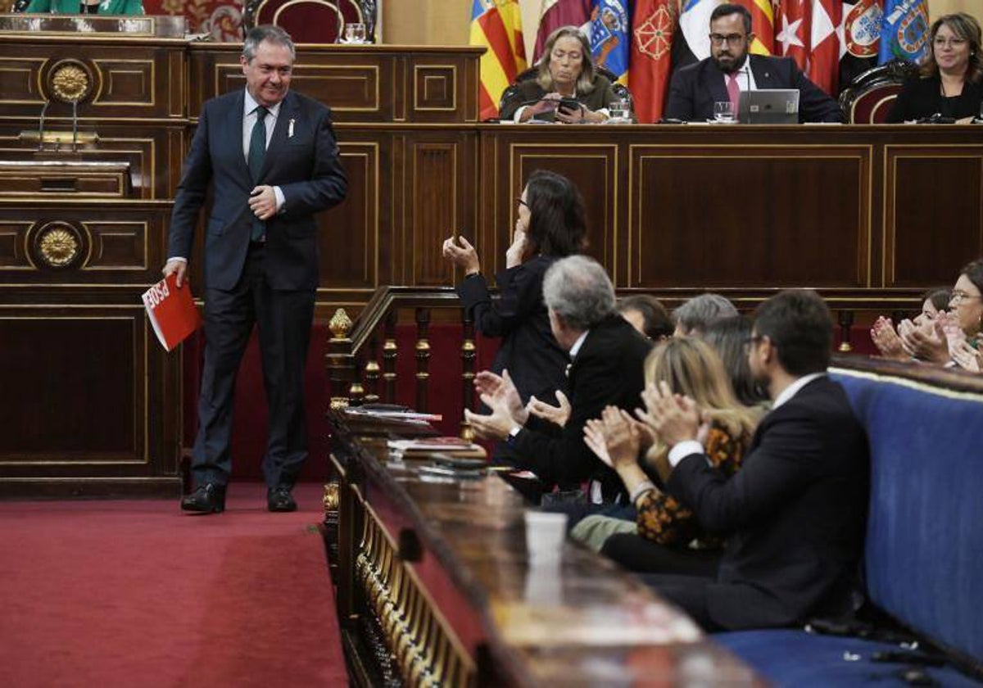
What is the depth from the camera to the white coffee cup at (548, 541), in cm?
455.5
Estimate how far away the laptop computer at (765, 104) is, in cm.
1578.9
